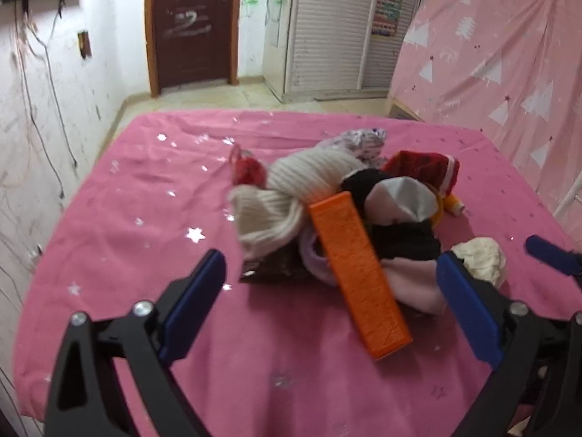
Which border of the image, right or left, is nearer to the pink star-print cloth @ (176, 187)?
left
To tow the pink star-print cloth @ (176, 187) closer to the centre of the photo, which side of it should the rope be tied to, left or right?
right
